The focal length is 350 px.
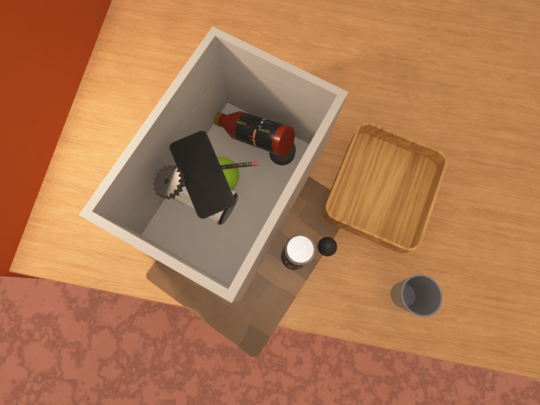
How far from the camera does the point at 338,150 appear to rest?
0.79 metres

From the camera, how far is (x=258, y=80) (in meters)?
0.65

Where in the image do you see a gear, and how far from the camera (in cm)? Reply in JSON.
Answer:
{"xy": [169, 182], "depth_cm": 57.7}

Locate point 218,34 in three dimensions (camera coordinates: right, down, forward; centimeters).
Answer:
(-8.8, -28.7, 59.7)

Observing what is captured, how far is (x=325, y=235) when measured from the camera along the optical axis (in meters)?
0.73

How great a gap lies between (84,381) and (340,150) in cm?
135.3

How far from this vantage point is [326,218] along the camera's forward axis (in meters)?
0.73

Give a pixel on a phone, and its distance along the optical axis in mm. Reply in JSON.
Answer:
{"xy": [202, 174], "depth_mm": 594}

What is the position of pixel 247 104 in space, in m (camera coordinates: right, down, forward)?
(-0.050, -0.214, 0.766)

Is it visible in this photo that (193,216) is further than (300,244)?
Yes

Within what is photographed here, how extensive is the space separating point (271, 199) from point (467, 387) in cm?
126.7

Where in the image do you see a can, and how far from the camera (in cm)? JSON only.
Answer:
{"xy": [298, 252], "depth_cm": 59.2}

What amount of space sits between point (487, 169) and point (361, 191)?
293 millimetres

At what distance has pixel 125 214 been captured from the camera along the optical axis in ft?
2.02

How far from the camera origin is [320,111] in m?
0.64

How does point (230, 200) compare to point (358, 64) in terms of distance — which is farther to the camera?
point (358, 64)

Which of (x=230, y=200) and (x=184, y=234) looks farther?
(x=184, y=234)

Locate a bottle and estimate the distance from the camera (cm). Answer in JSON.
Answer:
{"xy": [257, 131], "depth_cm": 69.5}

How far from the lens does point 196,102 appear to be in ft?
2.16

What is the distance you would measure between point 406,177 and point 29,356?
5.133ft

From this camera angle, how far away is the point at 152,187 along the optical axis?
2.174ft
